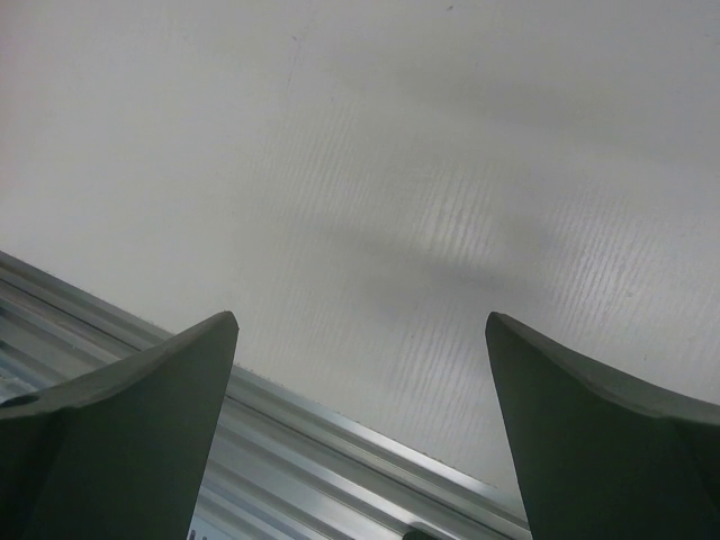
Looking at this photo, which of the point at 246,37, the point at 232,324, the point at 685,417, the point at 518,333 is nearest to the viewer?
the point at 685,417

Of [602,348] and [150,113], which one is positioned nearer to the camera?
[602,348]

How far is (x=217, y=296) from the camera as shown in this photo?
12.47 inches

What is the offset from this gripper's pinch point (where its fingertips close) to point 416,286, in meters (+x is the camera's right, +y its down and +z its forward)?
(0.035, -0.011, 0.121)

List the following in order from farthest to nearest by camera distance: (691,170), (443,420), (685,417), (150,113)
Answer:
(150,113) > (443,420) > (691,170) > (685,417)

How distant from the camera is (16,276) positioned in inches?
15.02

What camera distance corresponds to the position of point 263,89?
0.292 metres

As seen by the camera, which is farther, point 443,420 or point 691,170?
point 443,420

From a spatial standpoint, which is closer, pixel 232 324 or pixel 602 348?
pixel 232 324

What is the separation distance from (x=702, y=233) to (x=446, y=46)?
171 mm

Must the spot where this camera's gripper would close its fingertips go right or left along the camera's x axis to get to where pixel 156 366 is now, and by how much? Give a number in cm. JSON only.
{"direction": "left", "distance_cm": 4.4}

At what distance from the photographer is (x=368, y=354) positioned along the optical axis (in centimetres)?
28.4

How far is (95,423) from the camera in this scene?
7.3 centimetres

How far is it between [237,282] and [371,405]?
12.6 centimetres

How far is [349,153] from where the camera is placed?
0.277 m

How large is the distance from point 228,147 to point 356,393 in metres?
0.189

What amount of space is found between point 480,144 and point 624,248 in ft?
0.316

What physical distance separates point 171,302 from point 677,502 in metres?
0.328

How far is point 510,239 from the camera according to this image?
25.1 cm

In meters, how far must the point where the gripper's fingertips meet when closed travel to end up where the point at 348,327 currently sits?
0.139

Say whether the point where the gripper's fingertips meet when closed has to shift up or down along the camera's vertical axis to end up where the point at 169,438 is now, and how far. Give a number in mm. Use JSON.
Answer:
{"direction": "down", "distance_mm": 20}

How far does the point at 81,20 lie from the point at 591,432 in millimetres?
428

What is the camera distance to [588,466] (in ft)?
0.271

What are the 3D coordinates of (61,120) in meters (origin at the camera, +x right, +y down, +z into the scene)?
(-0.242, -0.125, 0.350)

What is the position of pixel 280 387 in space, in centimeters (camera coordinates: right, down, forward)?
(-5.7, 7.8, 30.8)

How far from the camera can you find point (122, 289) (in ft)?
1.132

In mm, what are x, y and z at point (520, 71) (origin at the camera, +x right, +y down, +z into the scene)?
(88, -114, 242)
